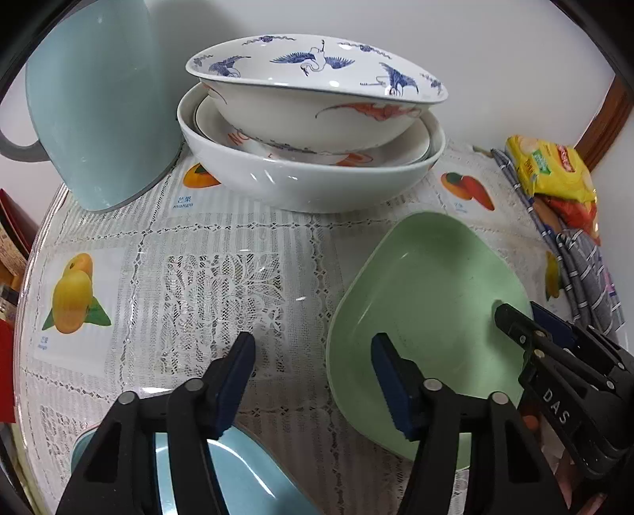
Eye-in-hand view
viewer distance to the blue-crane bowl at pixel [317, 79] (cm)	17.7
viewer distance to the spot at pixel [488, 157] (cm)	27.9
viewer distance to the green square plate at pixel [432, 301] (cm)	14.0
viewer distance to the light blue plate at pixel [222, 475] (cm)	8.5
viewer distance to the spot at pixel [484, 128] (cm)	26.6
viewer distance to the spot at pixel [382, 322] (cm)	13.3
